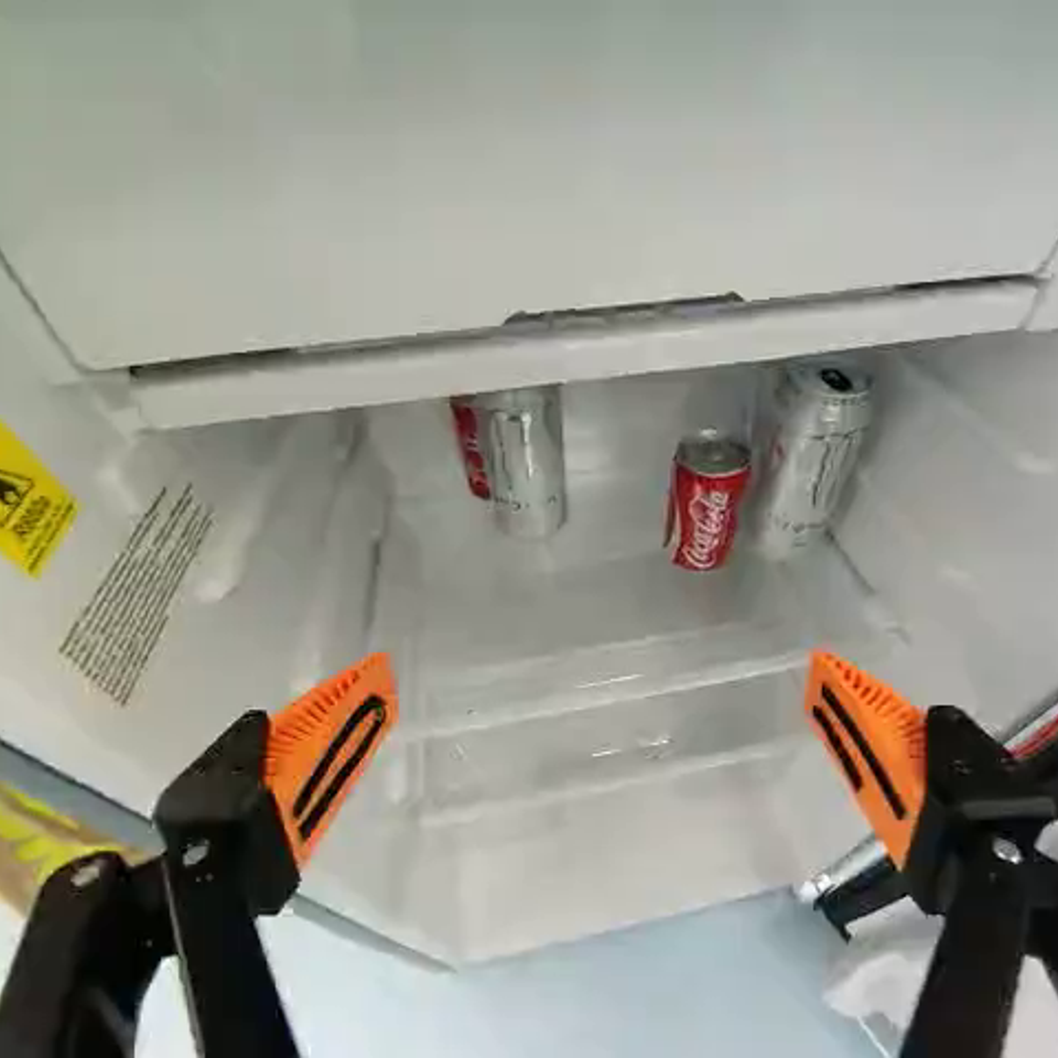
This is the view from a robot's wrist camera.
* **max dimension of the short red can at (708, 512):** 10.8 centimetres
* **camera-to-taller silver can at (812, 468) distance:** 36.6 centimetres
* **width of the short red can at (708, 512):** 4.9 centimetres
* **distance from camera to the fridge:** 25.9 centimetres
